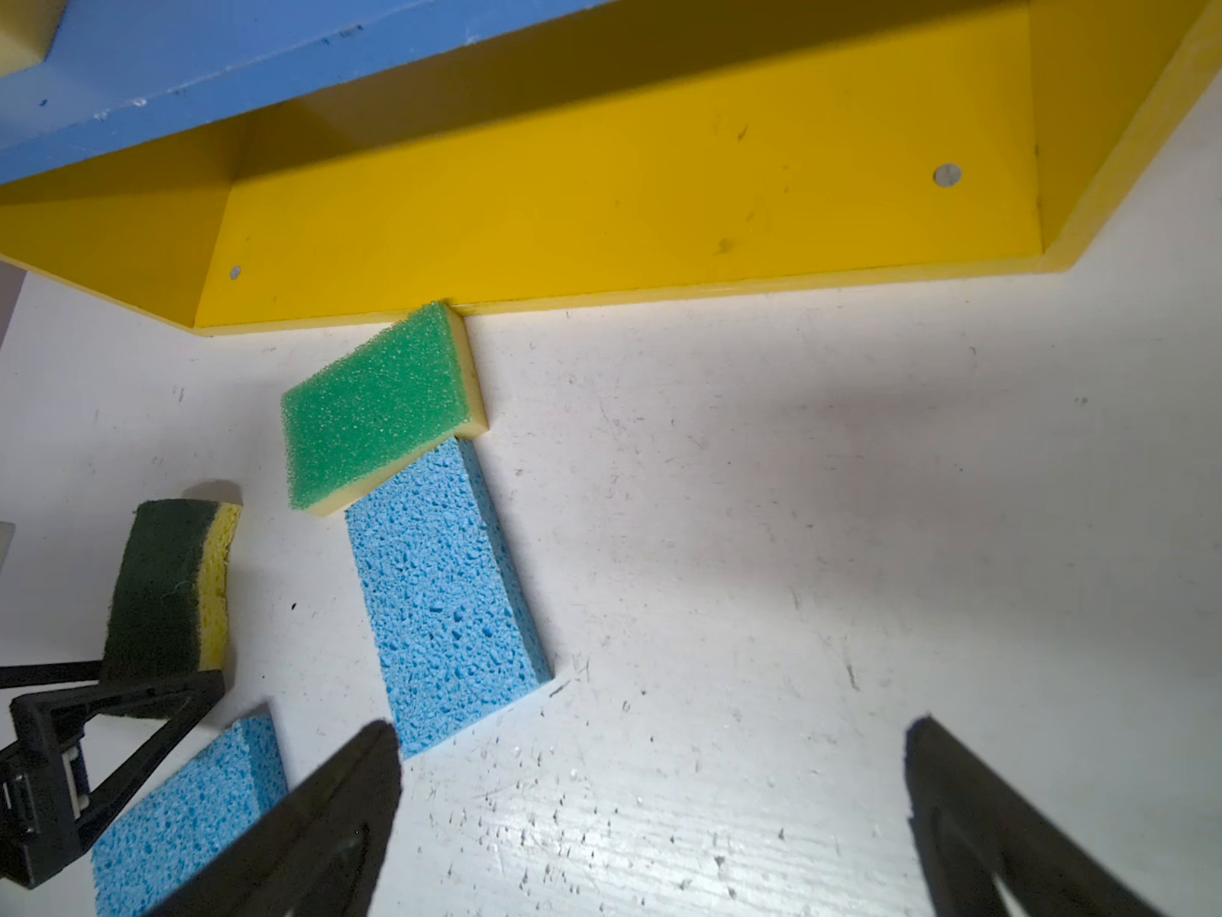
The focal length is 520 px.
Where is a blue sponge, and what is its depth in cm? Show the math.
Pixel: (459, 647)
Edges: (395, 476), (478, 719)
Size in the image = sqrt((478 - 395)^2 + (719 - 476)^2) = 257 px
Physical size: about 11.8 cm
Depth = focal length * physical size / size in the image = 520 * 11.8 / 257 = 23.9 cm
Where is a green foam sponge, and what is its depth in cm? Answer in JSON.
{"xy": [392, 399], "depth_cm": 26.6}
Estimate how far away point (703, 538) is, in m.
0.218
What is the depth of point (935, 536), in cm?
19.0
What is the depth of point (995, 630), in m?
0.178
